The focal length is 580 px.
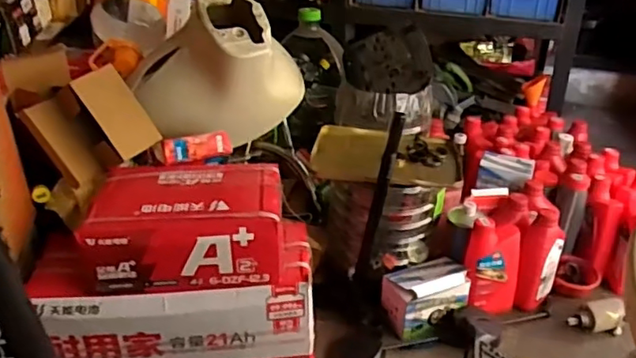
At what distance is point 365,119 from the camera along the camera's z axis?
144.2 centimetres

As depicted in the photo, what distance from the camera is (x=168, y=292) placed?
3.320ft

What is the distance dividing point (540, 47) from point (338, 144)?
56.88 inches

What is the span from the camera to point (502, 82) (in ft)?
7.090

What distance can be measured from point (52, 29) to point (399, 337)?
0.992m

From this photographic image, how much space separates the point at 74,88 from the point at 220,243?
0.396 metres

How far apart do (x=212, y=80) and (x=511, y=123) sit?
3.107 feet

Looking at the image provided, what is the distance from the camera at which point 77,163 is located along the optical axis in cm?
112.4

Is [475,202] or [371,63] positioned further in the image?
[371,63]

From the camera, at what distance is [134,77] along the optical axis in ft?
4.164

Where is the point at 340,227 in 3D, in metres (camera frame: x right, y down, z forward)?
(0.053, 0.110, 1.309)

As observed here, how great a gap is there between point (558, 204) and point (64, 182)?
3.518ft

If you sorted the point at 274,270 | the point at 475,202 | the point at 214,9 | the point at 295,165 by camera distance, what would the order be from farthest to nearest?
the point at 295,165 → the point at 475,202 → the point at 214,9 → the point at 274,270

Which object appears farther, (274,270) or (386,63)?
(386,63)

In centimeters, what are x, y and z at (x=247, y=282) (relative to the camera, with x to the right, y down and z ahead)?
(-11.8, 17.6, 100.6)

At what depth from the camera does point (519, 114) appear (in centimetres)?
176.6

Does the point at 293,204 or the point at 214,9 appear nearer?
the point at 214,9

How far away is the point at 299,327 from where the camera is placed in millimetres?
1068

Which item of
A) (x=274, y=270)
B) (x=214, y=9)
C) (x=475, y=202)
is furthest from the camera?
(x=475, y=202)

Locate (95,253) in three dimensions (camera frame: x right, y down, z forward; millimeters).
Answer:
(-346, 116, 944)

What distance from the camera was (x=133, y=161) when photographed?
115.7 cm

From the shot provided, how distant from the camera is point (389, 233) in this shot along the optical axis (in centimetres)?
129.3

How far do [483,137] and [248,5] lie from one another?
78.6 cm
